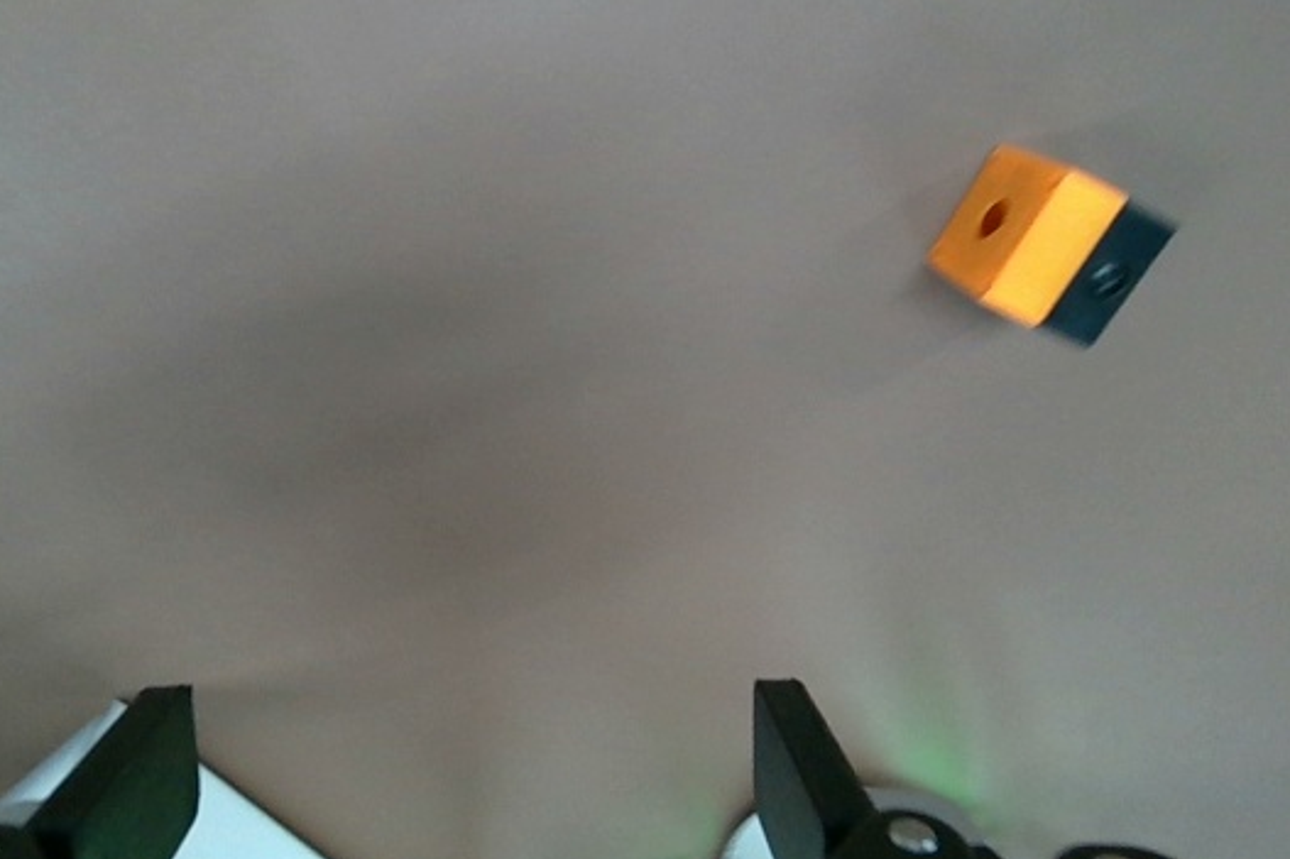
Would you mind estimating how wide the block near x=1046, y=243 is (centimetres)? 9.2 centimetres
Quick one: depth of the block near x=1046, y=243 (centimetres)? 45.0 centimetres
